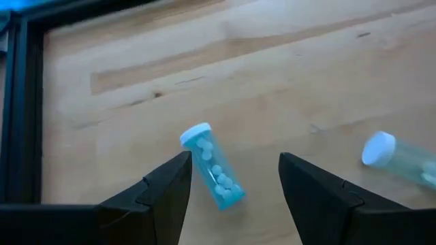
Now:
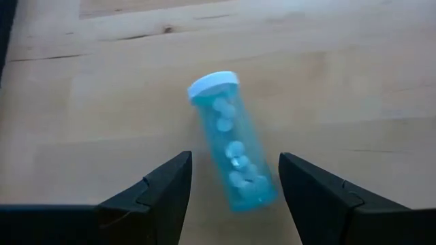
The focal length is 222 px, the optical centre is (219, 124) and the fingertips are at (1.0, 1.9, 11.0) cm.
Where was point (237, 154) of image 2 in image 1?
[217, 173]
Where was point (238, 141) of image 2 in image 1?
[216, 164]
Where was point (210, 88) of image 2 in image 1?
[194, 136]
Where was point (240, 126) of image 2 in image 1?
[216, 155]
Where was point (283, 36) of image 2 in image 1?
[237, 87]
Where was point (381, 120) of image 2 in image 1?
[308, 135]
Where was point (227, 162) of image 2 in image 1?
[212, 180]
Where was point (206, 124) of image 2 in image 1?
[194, 156]
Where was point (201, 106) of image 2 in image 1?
[189, 146]
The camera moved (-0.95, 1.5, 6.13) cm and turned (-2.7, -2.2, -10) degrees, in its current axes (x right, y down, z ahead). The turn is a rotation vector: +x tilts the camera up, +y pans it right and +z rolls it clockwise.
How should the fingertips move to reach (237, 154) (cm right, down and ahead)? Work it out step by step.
Same point in image 1: (217, 173)
Lens distortion: small
Corrected for the turn = (217, 173) rotated by (2.7, 2.2, 10) degrees = (218, 162)
Disparity in x = 218 − 237 = -19 px
Pixels from centre = 218 − 219 = -1 px
Depth = (focal length × move right − pixels from centre × move ahead) / disparity = (222 × (-0.95) − (-1) × 6.13) / (-19) = (-210.9 − (-6.13)) / (-19) = -204.77 / (-19) = 10.8 cm
Right of the camera = (x − centre x) × depth / focal length = (237 − 219) × 10.8 / 222 = 0.9 cm
Down from the camera = (y − centre y) × depth / focal length = (154 − 124) × 10.8 / 222 = 1.5 cm
Offset = (right, down, depth) − fingertips = (0.9, 1.5, 10.8) − (1.0, 1.9, 11.0) = (-0.1, -0.4, -0.2) cm
Between the fingers? yes
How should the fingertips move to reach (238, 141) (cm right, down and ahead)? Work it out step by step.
Same point in image 1: (216, 164)
Lens distortion: small
Corrected for the turn = (216, 164) rotated by (2.7, 2.2, 10) degrees = (219, 153)
Disparity in x = 219 − 238 = -19 px
Pixels from centre = 219 − 219 = 0 px
Depth = (focal length × move right − pixels from centre × move ahead) / disparity = (222 × (-0.95) − 0 × 6.13) / (-19) = (-210.9 − 0) / (-19) = -210.9 / (-19) = 11.1 cm
Right of the camera = (x − centre x) × depth / focal length = (238 − 219) × 11.1 / 222 = 1.0 cm
Down from the camera = (y − centre y) × depth / focal length = (141 − 124) × 11.1 / 222 = 0.8 cm
Offset = (right, down, depth) − fingertips = (1.0, 0.8, 11.1) − (1.0, 1.9, 11.0) = (0.0, -1.1, 0.1) cm
Between the fingers? yes
